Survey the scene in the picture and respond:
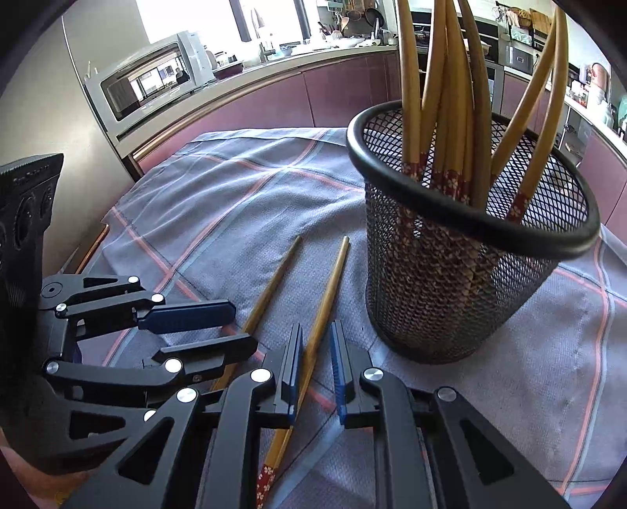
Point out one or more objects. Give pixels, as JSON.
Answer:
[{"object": "black mesh holder", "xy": [450, 282]}]

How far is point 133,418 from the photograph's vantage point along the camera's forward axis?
0.050m

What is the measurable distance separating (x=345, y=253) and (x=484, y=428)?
0.411 feet

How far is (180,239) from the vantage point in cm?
20.1

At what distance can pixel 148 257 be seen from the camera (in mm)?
197

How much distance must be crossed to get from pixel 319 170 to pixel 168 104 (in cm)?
72.8

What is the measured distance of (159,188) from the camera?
277 mm

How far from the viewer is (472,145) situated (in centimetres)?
7.1

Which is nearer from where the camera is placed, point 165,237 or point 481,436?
point 481,436

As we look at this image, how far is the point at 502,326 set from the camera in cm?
10.6

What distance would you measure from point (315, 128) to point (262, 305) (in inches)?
9.44

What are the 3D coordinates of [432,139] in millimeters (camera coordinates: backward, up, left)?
(-79, 54, -48)

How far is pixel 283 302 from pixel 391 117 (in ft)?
0.376

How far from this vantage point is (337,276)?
0.144 m

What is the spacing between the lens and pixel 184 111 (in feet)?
1.485

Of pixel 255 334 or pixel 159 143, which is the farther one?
pixel 159 143

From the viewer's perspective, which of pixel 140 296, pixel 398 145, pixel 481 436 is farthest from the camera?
pixel 140 296

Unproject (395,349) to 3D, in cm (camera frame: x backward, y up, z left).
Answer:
(-11.3, -4.0, -4.1)
